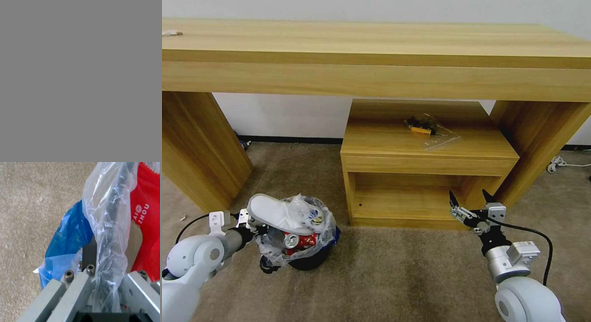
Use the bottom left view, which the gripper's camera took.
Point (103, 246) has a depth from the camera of 10.1 centimetres.
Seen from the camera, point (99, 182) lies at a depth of 13.0 centimetres.
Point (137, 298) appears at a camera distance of 7.7 centimetres.
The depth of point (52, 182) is 40.6 centimetres.
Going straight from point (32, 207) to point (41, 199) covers 3.7 centimetres.
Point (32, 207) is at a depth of 37.5 centimetres.
